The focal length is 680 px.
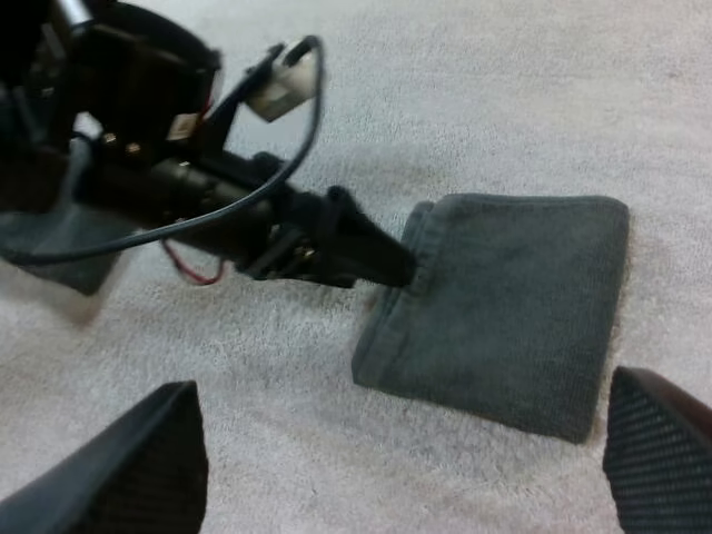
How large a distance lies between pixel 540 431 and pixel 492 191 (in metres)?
0.175

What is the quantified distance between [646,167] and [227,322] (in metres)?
0.311

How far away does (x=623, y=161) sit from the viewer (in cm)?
45.4

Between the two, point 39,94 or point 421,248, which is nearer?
point 39,94

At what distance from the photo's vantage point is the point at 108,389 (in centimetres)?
51.3

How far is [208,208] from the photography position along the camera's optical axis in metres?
0.364

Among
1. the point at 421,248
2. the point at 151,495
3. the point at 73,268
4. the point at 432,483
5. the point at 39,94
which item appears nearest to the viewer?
the point at 151,495

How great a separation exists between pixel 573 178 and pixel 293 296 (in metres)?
0.213

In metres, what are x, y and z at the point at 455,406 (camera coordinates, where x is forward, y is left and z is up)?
(0.411, -0.055, -0.078)

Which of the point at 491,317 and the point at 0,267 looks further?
the point at 0,267

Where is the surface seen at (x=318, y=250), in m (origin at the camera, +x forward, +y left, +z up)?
(0.386, 0.026, 0.015)

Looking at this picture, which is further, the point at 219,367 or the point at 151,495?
the point at 219,367

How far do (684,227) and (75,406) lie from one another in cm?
44.4

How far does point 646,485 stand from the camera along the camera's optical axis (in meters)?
0.109

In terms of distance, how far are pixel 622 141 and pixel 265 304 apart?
0.275 meters

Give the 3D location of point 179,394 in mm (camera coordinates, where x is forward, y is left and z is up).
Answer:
(103, 28, -18)

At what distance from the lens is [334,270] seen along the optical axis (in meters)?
0.404

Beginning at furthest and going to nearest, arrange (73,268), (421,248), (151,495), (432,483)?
1. (73,268)
2. (421,248)
3. (432,483)
4. (151,495)

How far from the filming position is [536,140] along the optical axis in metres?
0.487

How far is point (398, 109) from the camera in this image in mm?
549

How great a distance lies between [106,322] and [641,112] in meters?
0.431

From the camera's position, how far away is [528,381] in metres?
0.403

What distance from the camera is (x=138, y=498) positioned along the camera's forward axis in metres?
0.086
